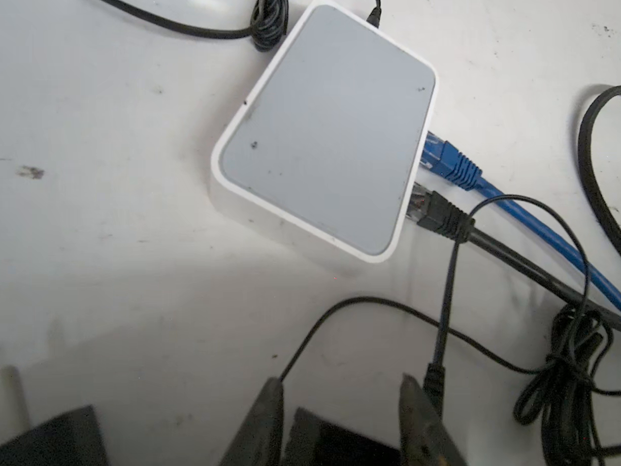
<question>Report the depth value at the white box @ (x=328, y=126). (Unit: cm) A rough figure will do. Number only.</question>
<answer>13</answer>
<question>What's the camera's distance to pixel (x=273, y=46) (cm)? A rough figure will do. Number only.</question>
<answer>16</answer>
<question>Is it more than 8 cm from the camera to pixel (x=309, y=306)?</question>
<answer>Yep.</answer>
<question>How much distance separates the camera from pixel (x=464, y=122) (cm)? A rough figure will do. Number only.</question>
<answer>18</answer>
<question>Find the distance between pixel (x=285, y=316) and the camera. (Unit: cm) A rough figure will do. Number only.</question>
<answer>12</answer>
